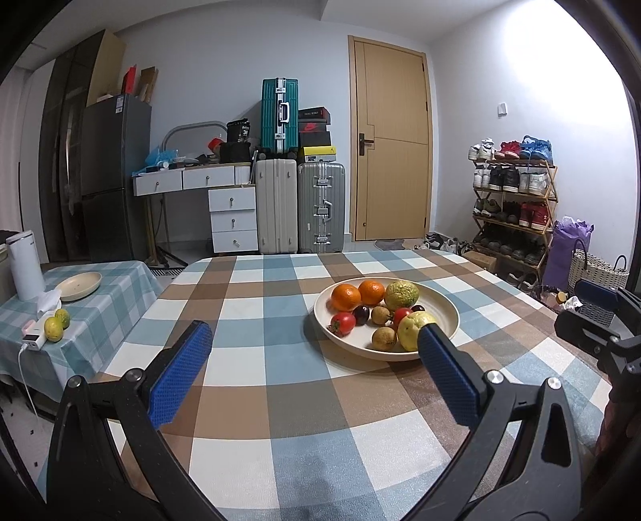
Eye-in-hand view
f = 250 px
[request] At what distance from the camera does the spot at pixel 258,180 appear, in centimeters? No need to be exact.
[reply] 187 cm
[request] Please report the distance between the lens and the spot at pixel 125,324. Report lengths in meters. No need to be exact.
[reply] 0.62 m
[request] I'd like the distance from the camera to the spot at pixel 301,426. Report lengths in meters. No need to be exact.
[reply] 0.19 m
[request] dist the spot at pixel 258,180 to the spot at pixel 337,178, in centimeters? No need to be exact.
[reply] 66 cm
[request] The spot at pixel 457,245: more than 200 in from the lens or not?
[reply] Nope
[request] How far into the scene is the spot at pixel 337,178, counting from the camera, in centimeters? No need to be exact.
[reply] 201 cm
